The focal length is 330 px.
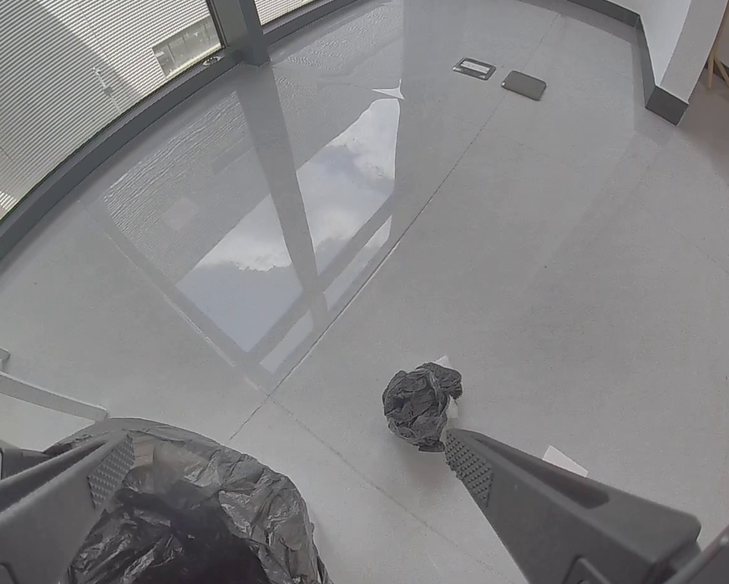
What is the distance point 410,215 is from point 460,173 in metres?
0.172

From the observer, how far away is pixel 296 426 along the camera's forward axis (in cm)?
46.8

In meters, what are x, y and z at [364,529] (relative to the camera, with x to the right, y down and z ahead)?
(0.015, 0.327, 0.405)

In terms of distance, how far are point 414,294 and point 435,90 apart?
666 mm

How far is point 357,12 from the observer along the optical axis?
1.212 m

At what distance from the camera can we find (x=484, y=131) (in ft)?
2.569

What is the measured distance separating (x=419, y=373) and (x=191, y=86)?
1.126 meters

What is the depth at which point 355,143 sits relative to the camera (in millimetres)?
757

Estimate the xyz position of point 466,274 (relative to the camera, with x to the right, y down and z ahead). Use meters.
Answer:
(0.183, -0.030, 0.592)

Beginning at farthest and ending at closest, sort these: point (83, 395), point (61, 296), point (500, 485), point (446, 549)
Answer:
point (61, 296) → point (83, 395) → point (446, 549) → point (500, 485)

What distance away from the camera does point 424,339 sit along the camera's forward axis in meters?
0.537

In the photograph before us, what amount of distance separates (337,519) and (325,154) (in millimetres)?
724

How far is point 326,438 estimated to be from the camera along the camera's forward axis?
0.463m

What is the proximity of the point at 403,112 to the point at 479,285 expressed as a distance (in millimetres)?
526

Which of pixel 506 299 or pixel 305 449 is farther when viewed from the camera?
pixel 506 299

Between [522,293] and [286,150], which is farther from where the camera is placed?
[286,150]

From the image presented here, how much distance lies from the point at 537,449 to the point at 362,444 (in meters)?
0.264

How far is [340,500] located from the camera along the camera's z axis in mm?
422

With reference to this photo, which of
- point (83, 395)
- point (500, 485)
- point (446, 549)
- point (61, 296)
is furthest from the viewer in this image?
point (61, 296)

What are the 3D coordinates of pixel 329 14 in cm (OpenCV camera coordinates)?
(-9.2, -124.7, 119.7)

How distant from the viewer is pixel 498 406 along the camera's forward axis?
1.600ft

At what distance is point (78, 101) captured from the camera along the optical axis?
64.2cm

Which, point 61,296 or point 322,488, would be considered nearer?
point 322,488
